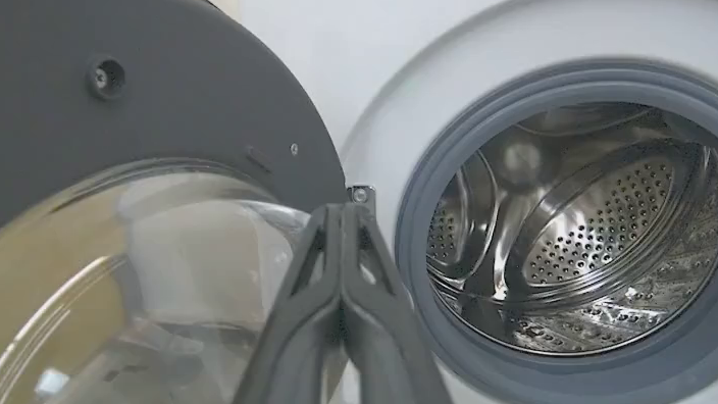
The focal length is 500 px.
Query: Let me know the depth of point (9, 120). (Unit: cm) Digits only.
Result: 16.4
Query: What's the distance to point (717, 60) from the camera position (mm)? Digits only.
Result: 372
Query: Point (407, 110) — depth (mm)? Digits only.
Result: 425
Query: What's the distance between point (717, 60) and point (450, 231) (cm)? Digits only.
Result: 50.5
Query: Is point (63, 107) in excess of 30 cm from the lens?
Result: Nope
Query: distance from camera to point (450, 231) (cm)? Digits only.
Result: 83.8
